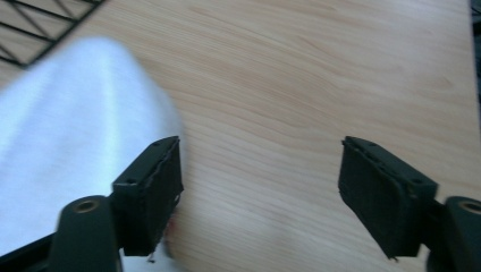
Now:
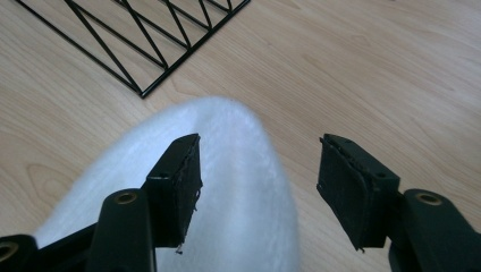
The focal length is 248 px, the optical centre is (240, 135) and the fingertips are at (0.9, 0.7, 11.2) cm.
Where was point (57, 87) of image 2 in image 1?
out of view
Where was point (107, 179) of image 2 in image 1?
out of view
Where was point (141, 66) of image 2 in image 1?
[23, 44]
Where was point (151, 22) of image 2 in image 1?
[31, 5]
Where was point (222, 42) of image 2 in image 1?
[109, 11]
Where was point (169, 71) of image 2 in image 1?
[54, 43]
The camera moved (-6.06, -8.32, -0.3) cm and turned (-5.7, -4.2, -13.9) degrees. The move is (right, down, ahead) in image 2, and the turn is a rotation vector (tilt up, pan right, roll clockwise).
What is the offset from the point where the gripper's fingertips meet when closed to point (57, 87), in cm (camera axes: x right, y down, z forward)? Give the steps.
Same point in image 1: out of view, so can't triangulate
Depth ≈ 21.3 cm
Right of the camera ≈ -15.9 cm
Down from the camera ≈ -4.2 cm
Offset = (right, down, depth) − fingertips = (-15.9, -4.2, 21.3) − (0.9, 0.7, 11.2) = (-16.8, -4.9, 10.1) cm
Between the fingers? no
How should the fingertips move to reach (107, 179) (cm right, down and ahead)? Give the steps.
Same point in image 1: out of view, so can't triangulate
Depth ≈ 18.5 cm
Right of the camera = (x − centre x) × depth ÷ focal length = (107 − 240) × 18.5 ÷ 248 = -9.9 cm
Down from the camera = (y − centre y) × depth ÷ focal length = (179 − 135) × 18.5 ÷ 248 = 3.3 cm
Offset = (right, down, depth) − fingertips = (-9.9, 3.3, 18.5) − (0.9, 0.7, 11.2) = (-10.8, 2.6, 7.3) cm
Between the fingers? no
